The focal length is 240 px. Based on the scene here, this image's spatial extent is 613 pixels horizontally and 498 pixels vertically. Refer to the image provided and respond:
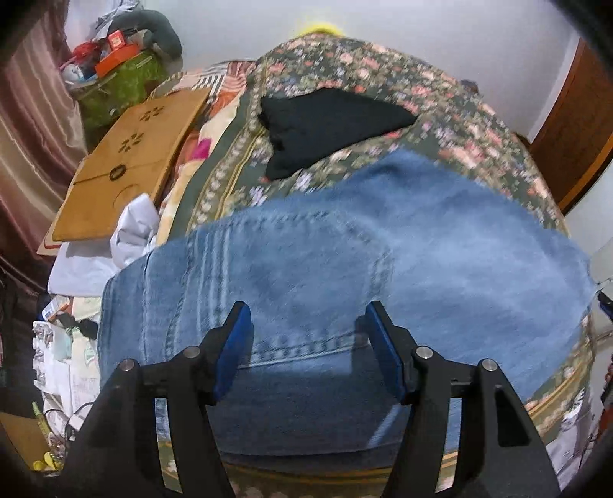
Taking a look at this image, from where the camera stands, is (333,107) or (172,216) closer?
(172,216)

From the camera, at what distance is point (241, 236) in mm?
179

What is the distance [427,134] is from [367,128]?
0.09m

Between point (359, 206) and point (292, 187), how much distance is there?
10.9 cm

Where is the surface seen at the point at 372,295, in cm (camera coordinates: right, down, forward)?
(4.0, 3.0, 14.0)

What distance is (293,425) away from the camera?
103 millimetres

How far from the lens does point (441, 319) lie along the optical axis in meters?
0.13

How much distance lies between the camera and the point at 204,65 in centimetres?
106.2

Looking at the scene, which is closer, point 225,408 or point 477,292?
point 225,408

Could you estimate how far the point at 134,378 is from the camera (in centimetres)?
5.2

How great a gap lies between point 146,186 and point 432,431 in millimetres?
481

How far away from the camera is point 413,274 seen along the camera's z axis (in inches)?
5.80

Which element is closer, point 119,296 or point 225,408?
point 225,408

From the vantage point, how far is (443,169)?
0.673 ft

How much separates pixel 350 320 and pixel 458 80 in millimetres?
1902

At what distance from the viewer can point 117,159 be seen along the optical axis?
390mm

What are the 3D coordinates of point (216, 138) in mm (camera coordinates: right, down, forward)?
(-153, -182, 343)
